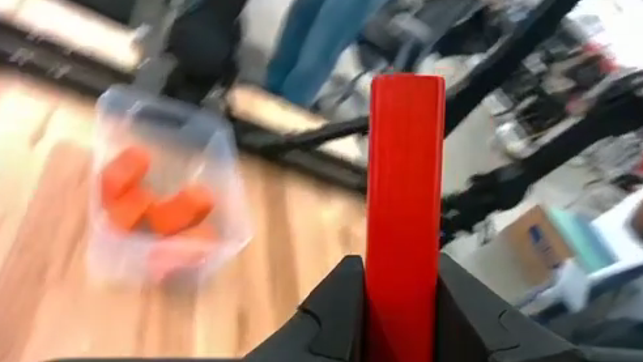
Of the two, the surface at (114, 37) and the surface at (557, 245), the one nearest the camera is the surface at (114, 37).
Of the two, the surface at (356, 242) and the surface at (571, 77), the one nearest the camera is the surface at (356, 242).
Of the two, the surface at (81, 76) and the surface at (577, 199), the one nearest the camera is the surface at (81, 76).
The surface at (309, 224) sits 62.8 cm from the camera.
